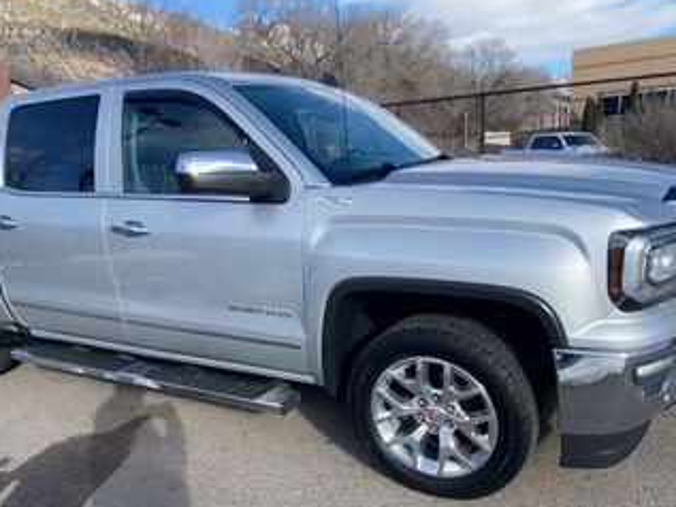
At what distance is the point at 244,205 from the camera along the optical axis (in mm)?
3236

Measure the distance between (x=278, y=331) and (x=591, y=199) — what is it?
5.25 feet

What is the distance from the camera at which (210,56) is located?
2412 centimetres

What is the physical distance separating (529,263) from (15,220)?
327 centimetres

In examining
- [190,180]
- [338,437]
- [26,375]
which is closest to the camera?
[190,180]

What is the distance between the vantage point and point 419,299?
115 inches

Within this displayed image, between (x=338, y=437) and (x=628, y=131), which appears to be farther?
(x=628, y=131)

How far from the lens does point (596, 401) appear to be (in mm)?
2434

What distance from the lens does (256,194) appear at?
3.08m

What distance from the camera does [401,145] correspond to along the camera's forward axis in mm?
3967

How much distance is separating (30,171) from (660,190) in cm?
366

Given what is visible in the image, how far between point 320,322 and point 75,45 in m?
75.0

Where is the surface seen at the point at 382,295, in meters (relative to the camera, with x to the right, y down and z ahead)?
(0.21, 0.20, 2.98)

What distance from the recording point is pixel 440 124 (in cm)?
2014

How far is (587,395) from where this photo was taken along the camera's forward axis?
2.44 meters

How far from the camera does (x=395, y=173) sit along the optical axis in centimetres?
331

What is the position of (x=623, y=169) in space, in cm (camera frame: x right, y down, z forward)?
(141, -40, 315)

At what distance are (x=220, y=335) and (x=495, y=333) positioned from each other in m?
1.48

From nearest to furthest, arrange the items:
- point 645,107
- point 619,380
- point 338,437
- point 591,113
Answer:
point 619,380 → point 338,437 → point 645,107 → point 591,113

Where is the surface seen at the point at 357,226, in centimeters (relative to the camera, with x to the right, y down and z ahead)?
(9, -11, 289)

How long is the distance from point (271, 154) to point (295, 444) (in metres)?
1.62

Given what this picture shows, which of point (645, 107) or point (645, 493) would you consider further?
point (645, 107)

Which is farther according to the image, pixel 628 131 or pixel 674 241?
pixel 628 131
